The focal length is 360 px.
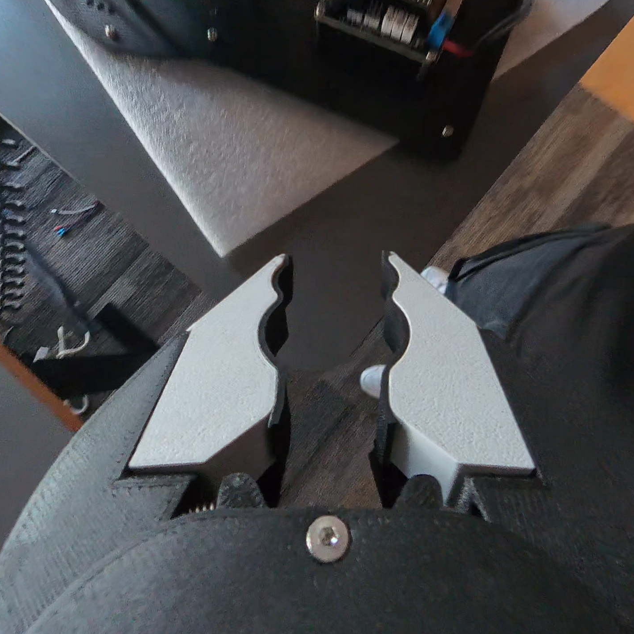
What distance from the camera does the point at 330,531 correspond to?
0.181ft

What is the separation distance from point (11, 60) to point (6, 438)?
1.731 ft

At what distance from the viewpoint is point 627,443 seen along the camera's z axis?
0.661ft

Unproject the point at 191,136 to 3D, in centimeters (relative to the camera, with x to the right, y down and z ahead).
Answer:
(-6.8, -10.1, 19.5)

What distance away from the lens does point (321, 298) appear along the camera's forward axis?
19.2cm

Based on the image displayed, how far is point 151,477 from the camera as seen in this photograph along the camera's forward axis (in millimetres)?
67

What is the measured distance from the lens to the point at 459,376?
7.9 cm

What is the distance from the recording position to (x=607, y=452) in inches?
8.45

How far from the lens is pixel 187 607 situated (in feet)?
0.159

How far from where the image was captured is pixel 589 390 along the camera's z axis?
0.233m

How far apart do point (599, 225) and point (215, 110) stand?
40.6cm

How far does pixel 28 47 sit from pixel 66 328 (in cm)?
125.7

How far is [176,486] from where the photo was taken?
0.212ft

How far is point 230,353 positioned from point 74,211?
150.1 cm

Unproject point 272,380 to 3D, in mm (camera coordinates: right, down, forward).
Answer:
(-9, 13, 82)

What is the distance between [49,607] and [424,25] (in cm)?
23.9

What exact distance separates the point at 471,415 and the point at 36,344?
4.982ft

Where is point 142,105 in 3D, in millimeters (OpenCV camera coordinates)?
(-96, -119, 197)
